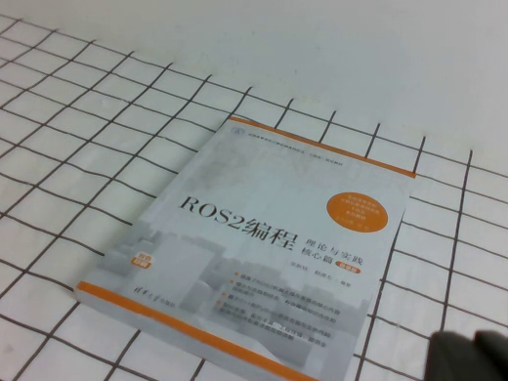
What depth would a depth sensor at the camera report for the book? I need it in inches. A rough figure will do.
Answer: Approximately 17 inches.
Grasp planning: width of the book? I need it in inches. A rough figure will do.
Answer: Approximately 7 inches.
